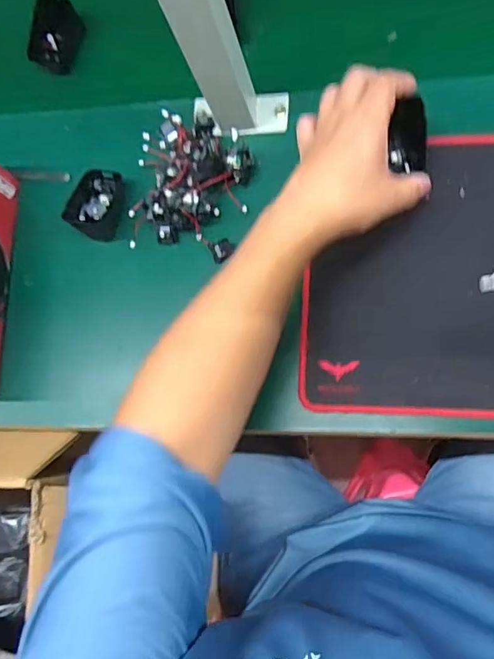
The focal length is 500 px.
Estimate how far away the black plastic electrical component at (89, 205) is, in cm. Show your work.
Endpoints: (117, 172), (88, 238)
Real size ≈ 7.4 cm
Apparent size = √((117 − 88)² + (238 − 172)²) = 72 px
Distance from the camera = focal length × real size ÷ apparent size = 500 × 7.4 ÷ 72 = 51.4 cm
